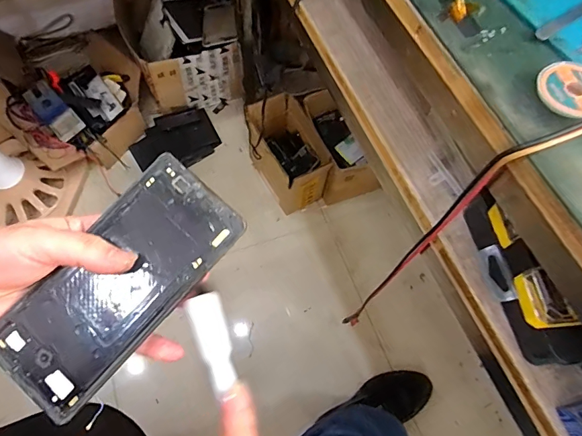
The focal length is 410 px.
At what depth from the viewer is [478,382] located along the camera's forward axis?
0.943 metres

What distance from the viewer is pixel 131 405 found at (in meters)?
0.843

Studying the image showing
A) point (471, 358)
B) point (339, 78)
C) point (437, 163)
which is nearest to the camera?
point (437, 163)

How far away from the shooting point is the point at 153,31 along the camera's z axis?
1.085m

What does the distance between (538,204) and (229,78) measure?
1021 millimetres

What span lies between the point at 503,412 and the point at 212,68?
3.487 ft

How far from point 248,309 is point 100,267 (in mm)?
772

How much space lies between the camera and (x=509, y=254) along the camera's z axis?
13.55 inches

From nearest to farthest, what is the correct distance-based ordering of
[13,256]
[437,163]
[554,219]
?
1. [13,256]
2. [554,219]
3. [437,163]

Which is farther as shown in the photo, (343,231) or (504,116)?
(343,231)

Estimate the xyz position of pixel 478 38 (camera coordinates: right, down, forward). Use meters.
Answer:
(0.136, -0.131, 0.312)

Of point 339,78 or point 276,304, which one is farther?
point 276,304

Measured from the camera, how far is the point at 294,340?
94.9cm

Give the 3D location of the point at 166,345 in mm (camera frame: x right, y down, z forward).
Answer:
(-82, 84, 265)

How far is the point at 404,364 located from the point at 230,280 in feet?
1.448

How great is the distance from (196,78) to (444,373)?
37.17 inches

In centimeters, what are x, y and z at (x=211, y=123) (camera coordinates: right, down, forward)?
(-23.4, -27.8, 118.7)

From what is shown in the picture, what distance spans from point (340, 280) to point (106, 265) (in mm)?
825

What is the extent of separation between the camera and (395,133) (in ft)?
1.521

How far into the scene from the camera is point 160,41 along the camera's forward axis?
1.086 meters

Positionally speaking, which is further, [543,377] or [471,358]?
[471,358]

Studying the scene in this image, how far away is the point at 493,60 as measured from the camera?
0.304 m

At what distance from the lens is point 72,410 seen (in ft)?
0.773
